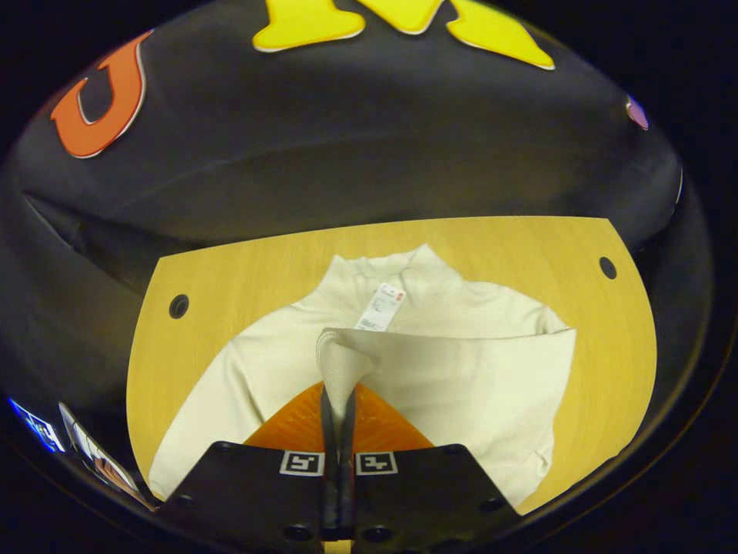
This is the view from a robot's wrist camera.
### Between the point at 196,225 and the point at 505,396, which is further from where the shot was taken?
the point at 196,225

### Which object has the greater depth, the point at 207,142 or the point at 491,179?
the point at 491,179

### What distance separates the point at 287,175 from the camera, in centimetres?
about 33.7 cm

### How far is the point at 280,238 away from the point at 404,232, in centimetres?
about 23.7 cm

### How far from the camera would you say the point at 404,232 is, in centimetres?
about 43.4 cm

